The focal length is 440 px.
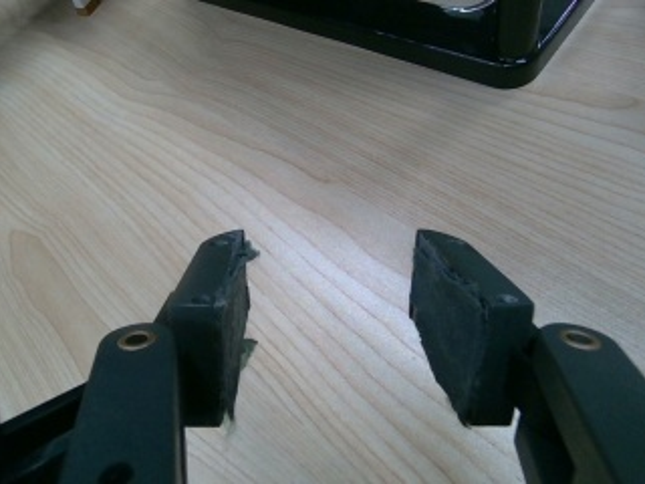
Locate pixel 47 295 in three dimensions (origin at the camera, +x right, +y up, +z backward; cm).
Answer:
(-14.4, -2.8, -22.0)

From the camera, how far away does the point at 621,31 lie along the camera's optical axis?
0.200 metres

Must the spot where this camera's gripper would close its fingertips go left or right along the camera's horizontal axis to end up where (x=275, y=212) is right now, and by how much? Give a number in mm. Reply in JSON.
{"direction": "left", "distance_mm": 24}

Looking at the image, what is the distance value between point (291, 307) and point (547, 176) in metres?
0.114

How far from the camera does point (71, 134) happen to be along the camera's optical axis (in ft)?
0.914

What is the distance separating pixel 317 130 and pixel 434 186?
6.8 centimetres

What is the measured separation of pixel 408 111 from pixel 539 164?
0.063 m

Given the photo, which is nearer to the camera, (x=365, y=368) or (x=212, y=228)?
(x=365, y=368)

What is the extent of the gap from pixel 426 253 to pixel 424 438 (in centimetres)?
8.0

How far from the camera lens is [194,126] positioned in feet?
0.815

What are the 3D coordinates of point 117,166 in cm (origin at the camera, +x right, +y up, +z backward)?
(-12.1, 4.5, -25.1)

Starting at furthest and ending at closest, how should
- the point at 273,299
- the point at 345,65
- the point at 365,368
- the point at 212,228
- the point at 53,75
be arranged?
1. the point at 53,75
2. the point at 345,65
3. the point at 212,228
4. the point at 273,299
5. the point at 365,368

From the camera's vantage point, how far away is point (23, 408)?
0.192m

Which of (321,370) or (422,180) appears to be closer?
(321,370)

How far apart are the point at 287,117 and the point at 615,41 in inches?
5.99

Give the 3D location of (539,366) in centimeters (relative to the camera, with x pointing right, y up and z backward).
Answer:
(3.3, -1.9, -6.9)

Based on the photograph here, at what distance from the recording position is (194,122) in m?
0.250

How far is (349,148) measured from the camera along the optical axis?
21.0cm

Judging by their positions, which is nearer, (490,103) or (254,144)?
(490,103)

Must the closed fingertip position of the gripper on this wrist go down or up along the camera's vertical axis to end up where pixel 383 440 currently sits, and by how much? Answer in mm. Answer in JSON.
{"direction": "down", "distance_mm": 61}

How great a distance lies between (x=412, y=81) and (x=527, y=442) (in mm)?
187

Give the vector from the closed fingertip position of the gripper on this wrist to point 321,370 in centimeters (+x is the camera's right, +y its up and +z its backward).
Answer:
(-0.2, -4.2, -5.3)

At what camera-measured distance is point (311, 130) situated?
8.76 inches

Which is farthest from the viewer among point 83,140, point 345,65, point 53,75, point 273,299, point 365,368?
point 53,75

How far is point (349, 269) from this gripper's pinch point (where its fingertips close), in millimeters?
69

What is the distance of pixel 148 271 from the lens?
20.9 centimetres

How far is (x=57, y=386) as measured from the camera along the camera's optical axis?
19.3 cm
